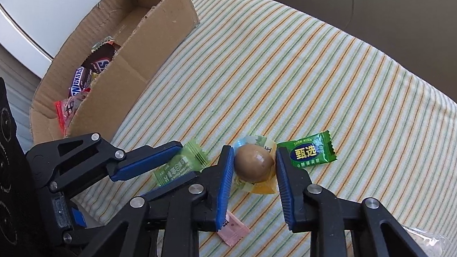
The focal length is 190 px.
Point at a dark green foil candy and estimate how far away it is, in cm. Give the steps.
Position in the image: (307, 154)
Endpoints: (303, 137), (310, 166)
Size in the image = sqrt((310 - 303)^2 + (166 - 137)^2) = 30 px
True size ≈ 2.2 cm
Depth = focal length * true size / size in the image = 190 * 2.2 / 30 = 13.9 cm
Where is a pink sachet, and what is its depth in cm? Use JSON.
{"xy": [232, 229], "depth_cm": 12.2}
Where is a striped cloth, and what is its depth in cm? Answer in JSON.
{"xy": [314, 80], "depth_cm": 16.3}
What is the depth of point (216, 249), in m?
0.12
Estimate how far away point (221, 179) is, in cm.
8.3
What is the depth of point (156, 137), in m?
0.16
